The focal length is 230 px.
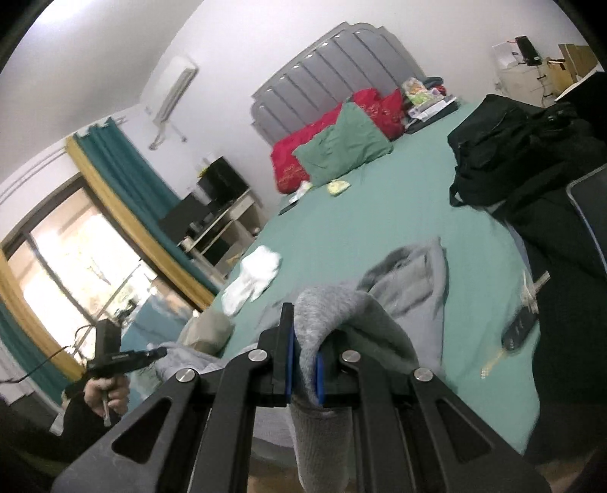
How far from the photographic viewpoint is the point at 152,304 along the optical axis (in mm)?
1154

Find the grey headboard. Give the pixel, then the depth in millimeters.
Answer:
(334, 65), 1378 millimeters

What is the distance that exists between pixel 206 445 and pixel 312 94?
207.1cm

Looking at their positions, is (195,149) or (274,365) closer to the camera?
(274,365)

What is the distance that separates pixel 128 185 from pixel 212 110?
1.10 meters

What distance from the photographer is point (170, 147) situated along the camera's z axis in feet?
7.36

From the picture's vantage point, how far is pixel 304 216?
114.6 cm

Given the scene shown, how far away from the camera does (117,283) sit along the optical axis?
263.5 centimetres

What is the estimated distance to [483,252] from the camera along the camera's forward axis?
0.31 m

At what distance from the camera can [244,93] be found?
1722 millimetres

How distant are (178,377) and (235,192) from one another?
2228mm

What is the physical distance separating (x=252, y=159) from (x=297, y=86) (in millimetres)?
874

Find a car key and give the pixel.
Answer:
[520, 330]

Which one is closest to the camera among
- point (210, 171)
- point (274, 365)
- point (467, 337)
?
point (274, 365)

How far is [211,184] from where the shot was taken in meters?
2.14

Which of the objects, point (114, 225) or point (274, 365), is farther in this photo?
point (114, 225)

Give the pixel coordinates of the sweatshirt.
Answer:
[414, 281]

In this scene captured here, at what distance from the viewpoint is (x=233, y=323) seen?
2.531 ft

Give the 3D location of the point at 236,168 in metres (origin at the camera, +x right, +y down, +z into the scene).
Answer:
(-0.704, -0.909, 2.272)

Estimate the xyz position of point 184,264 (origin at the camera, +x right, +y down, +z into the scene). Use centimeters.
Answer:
(-99.8, 8.4, 177.1)
